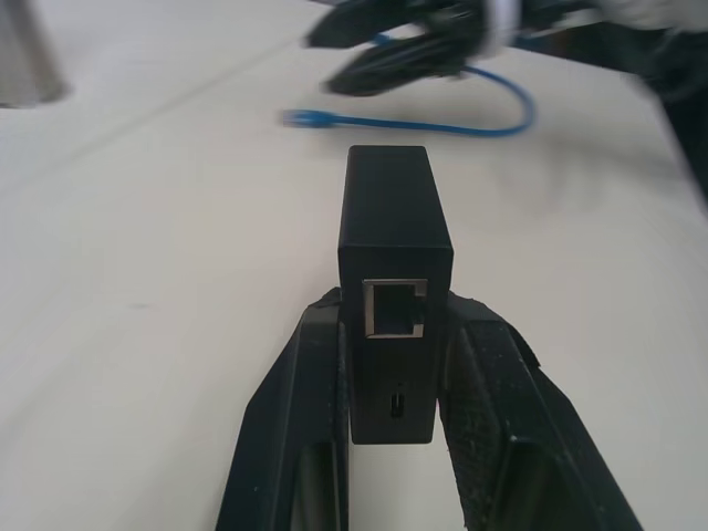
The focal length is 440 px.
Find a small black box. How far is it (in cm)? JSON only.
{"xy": [394, 238], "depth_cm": 7.6}
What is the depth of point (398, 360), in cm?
8.4
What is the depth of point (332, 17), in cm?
25.5
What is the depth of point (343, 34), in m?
0.258
